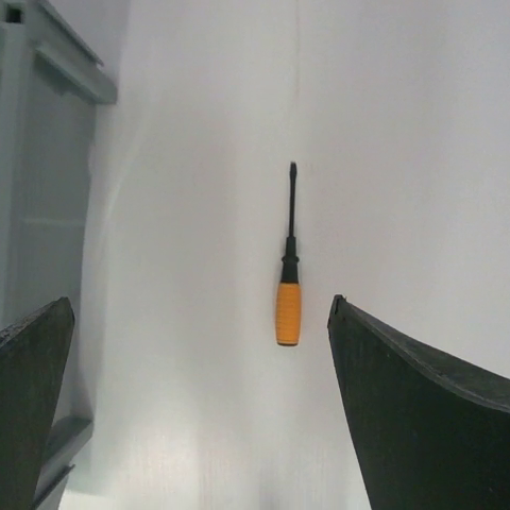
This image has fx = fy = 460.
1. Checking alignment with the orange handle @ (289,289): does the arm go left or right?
right
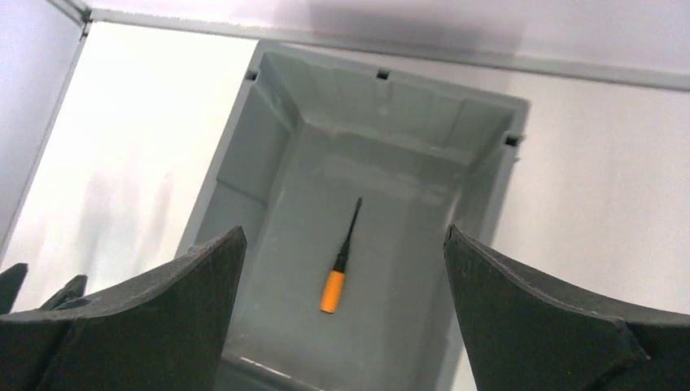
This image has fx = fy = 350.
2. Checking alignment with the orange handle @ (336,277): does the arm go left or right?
left
